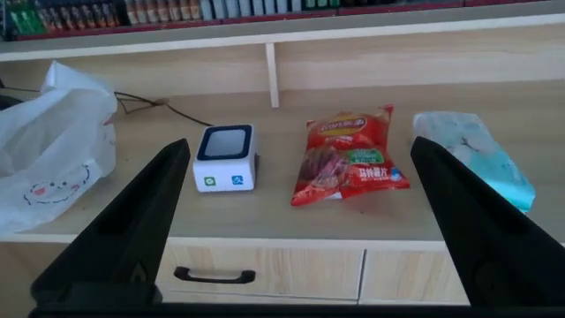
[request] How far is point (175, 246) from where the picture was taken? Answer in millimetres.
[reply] 364
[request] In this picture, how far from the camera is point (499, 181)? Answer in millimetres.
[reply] 305
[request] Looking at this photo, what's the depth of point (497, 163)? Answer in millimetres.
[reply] 323
